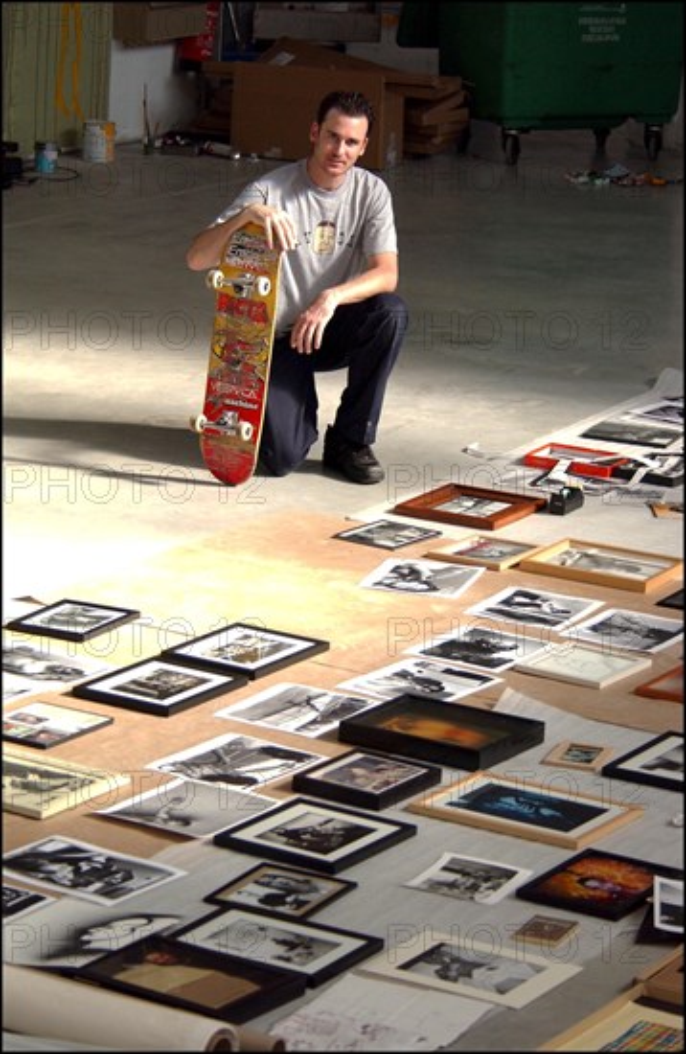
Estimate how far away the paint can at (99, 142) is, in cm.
1345.3
